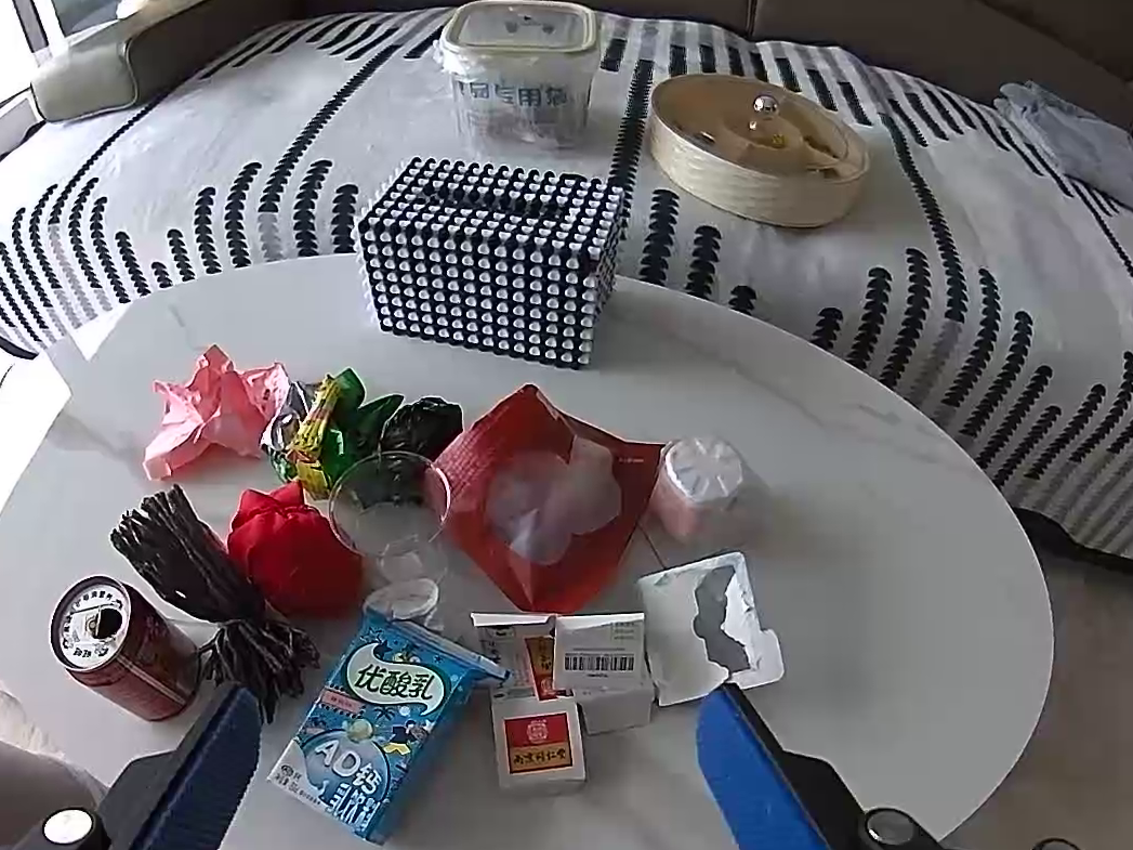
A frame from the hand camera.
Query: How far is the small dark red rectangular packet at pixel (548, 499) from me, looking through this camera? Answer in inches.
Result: 15.5 in
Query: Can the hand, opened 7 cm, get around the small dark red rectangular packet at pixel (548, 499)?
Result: nope
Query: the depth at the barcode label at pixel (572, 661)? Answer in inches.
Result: 13.6 in
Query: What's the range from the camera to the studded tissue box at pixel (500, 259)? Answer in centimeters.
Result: 44.5 cm
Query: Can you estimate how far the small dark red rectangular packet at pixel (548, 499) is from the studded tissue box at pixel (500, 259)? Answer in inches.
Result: 7.1 in
